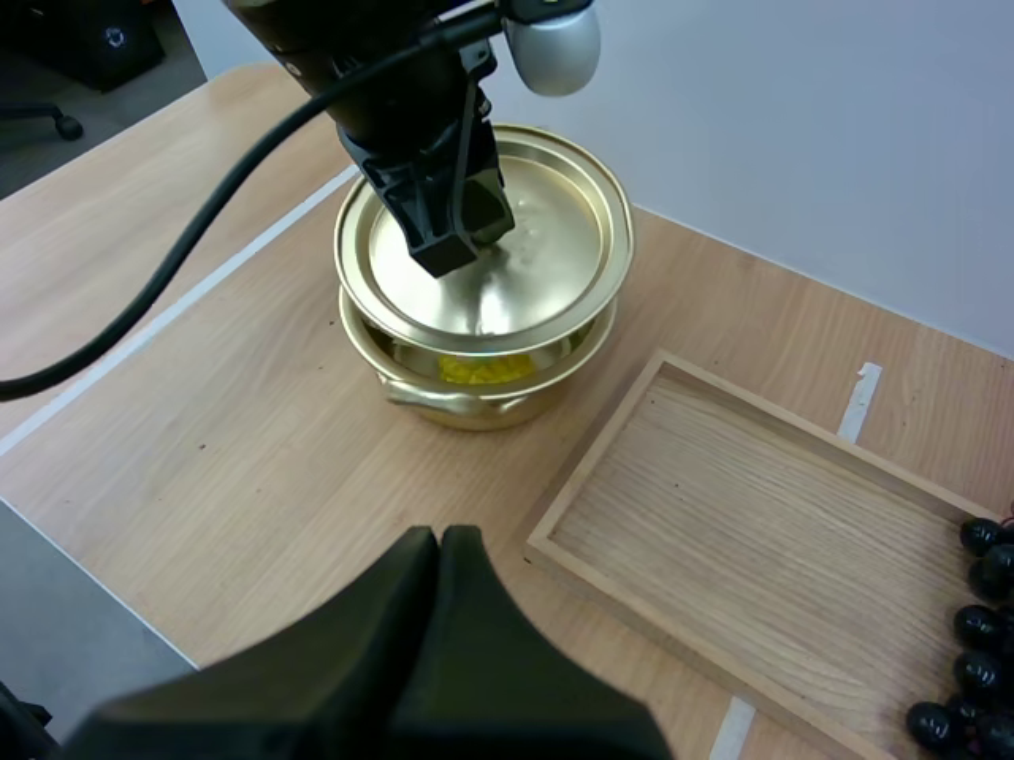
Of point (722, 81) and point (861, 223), point (722, 81) is higher.
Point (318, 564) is 0 mm above the table.
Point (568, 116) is 58 mm above the table.
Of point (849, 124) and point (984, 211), point (849, 124) is higher.
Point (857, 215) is 63 mm above the table.
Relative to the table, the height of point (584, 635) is 0 mm.
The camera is 340 mm above the table.
